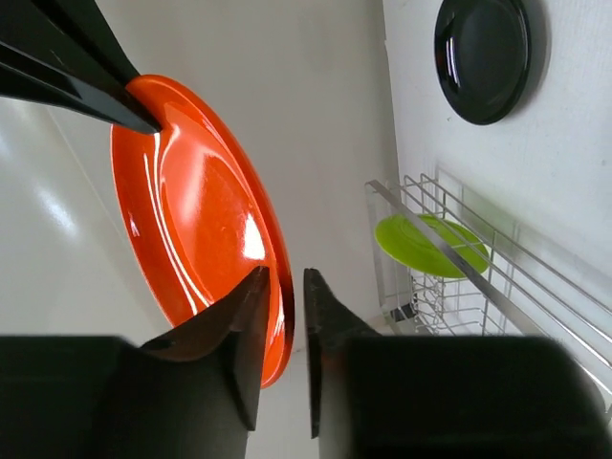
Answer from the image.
farther from camera (pixel (x=135, y=182) vs pixel (x=158, y=56)) = pixel (x=158, y=56)
farther from camera (pixel (x=510, y=53) vs pixel (x=350, y=251)) = pixel (x=350, y=251)
farther from camera (pixel (x=215, y=189) vs pixel (x=33, y=165)) = pixel (x=33, y=165)
pixel (x=31, y=162) z-depth = 56.1 cm
measured distance pixel (x=158, y=56) to pixel (x=33, y=165) = 25.2 cm
